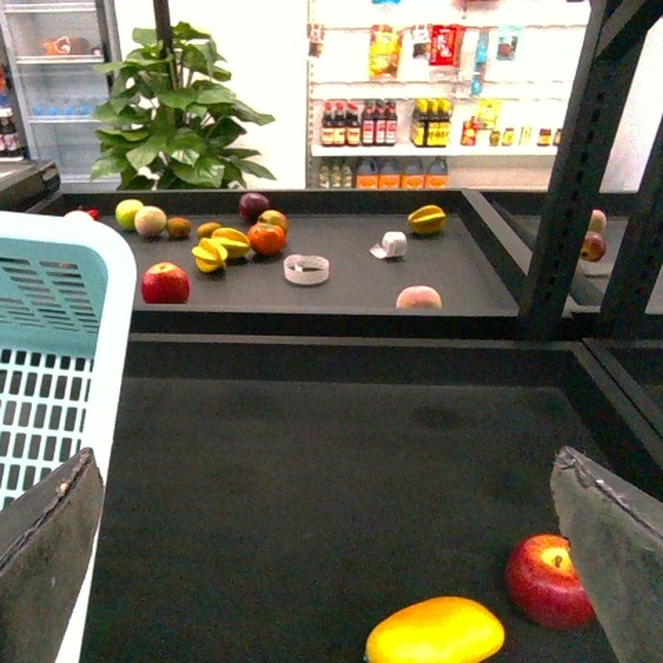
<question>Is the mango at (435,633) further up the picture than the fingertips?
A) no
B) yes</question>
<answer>A</answer>
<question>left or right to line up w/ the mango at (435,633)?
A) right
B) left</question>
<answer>A</answer>
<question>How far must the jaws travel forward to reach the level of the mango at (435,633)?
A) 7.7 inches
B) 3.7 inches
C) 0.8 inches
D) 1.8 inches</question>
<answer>A</answer>
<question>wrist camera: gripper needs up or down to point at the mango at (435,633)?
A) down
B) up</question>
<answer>A</answer>
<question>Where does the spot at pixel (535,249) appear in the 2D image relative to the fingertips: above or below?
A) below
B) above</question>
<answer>B</answer>
